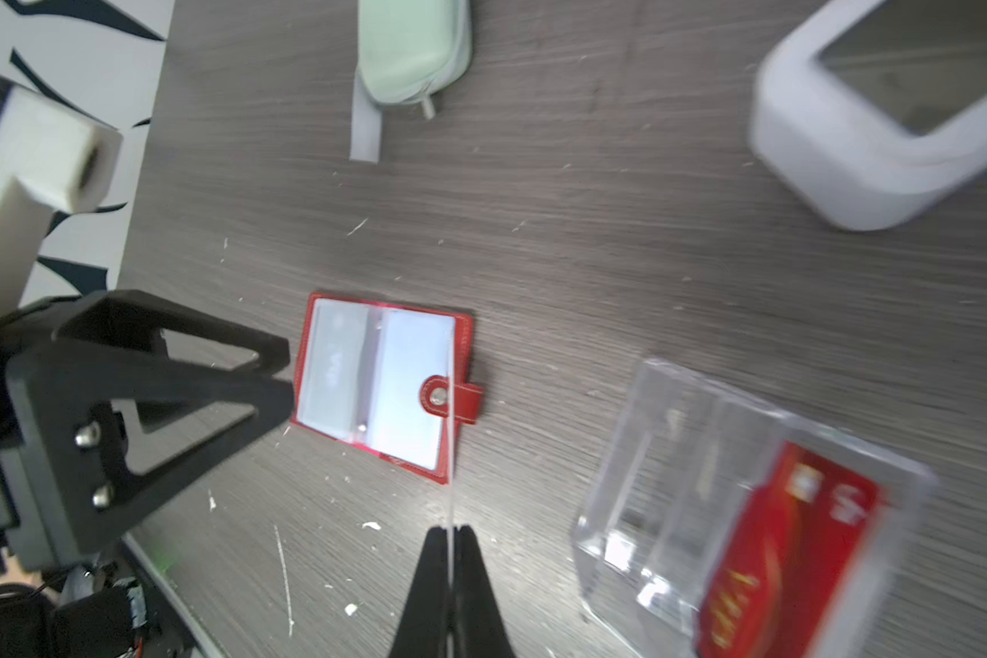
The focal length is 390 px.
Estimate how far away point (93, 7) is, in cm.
52.3
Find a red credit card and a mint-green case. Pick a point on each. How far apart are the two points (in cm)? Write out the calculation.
Red credit card: at (781, 548), depth ≈ 13.4 cm
Mint-green case: at (413, 36), depth ≈ 25.5 cm
Difference across the image ≈ 28.9 cm
Depth difference = 25.5 - 13.4 = 12.1 cm
Distance = sqrt(difference across the image^2 + depth difference^2) = sqrt(28.9^2 + 12.1^2) = 31.3 cm
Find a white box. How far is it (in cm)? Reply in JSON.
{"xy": [883, 125], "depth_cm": 13.2}
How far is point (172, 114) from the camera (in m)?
0.528
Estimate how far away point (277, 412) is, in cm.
15.2
